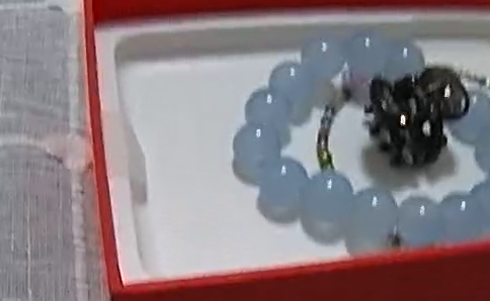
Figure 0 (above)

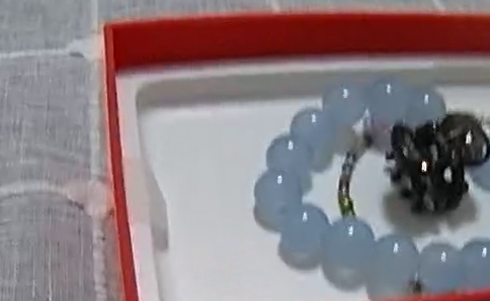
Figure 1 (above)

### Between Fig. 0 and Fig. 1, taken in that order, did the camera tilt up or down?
Up.

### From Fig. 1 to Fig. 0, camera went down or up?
Down.

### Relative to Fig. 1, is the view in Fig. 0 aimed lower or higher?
Lower.

